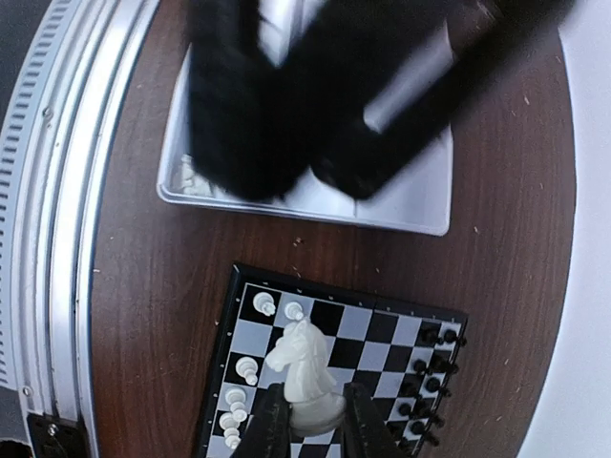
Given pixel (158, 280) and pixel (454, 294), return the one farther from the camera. Pixel (454, 294) is further.
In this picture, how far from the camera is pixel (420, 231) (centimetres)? Roughly 29.9 centimeters.
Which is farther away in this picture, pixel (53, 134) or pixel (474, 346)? I think pixel (474, 346).
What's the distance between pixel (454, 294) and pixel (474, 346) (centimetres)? 9.3 centimeters or so.
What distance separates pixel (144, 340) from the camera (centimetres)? Around 25.6 centimeters.
